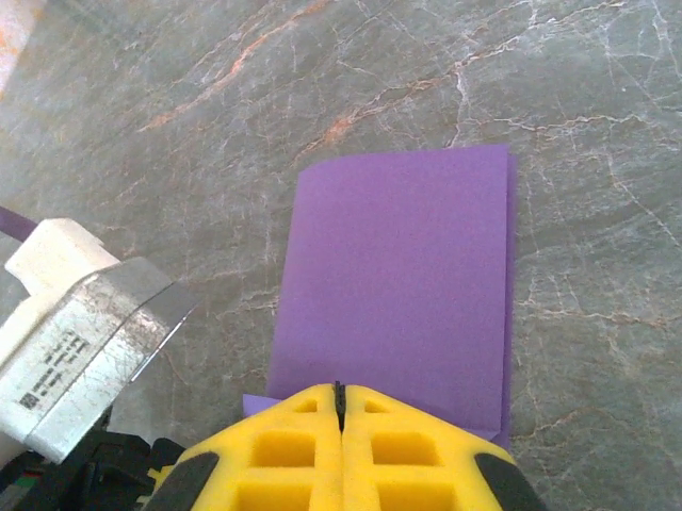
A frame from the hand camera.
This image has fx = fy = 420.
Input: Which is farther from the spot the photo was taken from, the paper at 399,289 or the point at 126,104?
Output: point at 126,104
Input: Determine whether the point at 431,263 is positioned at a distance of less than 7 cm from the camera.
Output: nope
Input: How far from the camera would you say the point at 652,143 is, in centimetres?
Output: 13.4
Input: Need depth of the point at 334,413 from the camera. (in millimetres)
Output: 77
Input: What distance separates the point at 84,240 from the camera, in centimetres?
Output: 12.2
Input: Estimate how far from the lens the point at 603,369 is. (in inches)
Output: 4.8
